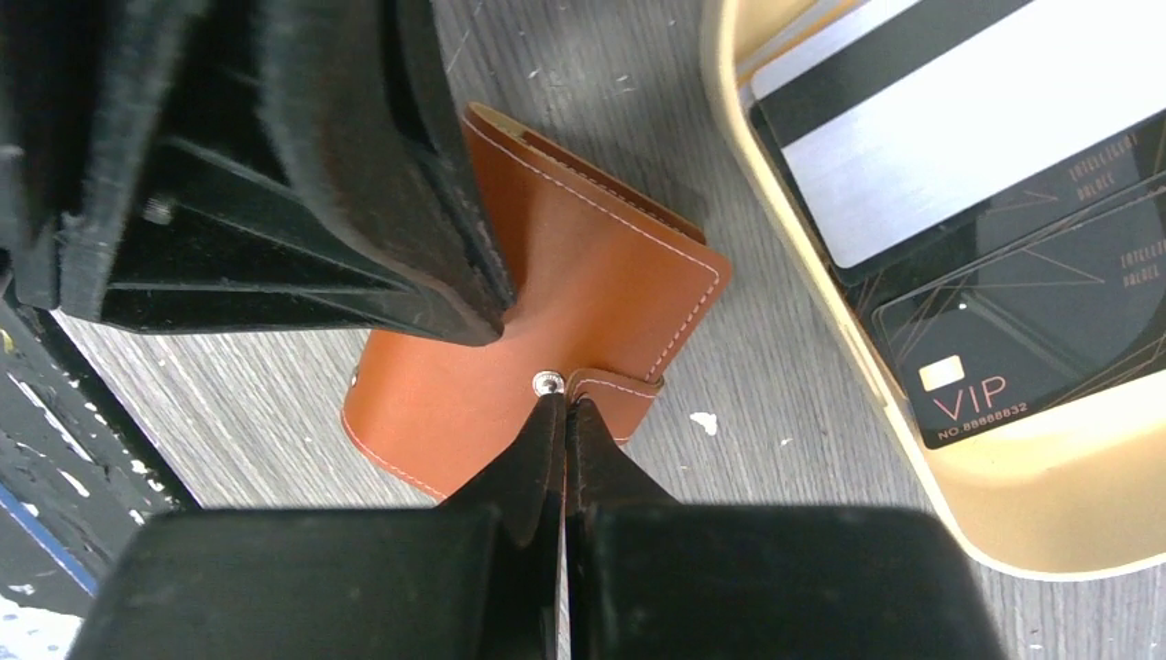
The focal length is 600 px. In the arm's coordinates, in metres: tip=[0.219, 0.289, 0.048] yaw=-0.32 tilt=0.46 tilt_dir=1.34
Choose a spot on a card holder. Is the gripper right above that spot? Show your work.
Card holder: at (620, 275)
Where the gripper would land: (570, 346)
Offset right in the picture ≈ 0.014 m
Offset up in the picture ≈ 0.032 m
Picture right, in the arm's axes = (cos(yaw), sin(yaw)) = (cos(-0.32), sin(-0.32)) = (0.949, -0.315)
Picture up, in the arm's axes = (-sin(yaw), cos(yaw)) = (0.315, 0.949)
Move = offset right * picture right + offset up * picture up = 0.014 * (0.949, -0.315) + 0.032 * (0.315, 0.949) = (0.023, 0.026) m
New position = tip + move = (0.219, 0.289) + (0.023, 0.026) = (0.242, 0.315) m
Distance to move = sqrt(0.023^2 + 0.026^2) = 0.035 m
Lined up (within 0.02 m)? 0.035 >= 0.02, so no
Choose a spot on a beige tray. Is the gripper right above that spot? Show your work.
Beige tray: at (1047, 488)
Where the gripper would land: (570, 346)
Offset right in the picture ≈ 0.145 m
Offset up in the picture ≈ -0.036 m
Picture right, in the arm's axes = (cos(yaw), sin(yaw)) = (cos(-0.32), sin(-0.32)) = (0.949, -0.315)
Picture up, in the arm's axes = (-sin(yaw), cos(yaw)) = (0.315, 0.949)
Move = offset right * picture right + offset up * picture up = 0.145 * (0.949, -0.315) + (-0.036) * (0.315, 0.949) = (0.126, -0.080) m
New position = tip + move = (0.219, 0.289) + (0.126, -0.080) = (0.345, 0.209) m
Distance to move = sqrt(0.126^2 + (-0.080)^2) = 0.149 m
Lined up (within 0.02 m)? 0.149 >= 0.02, so no
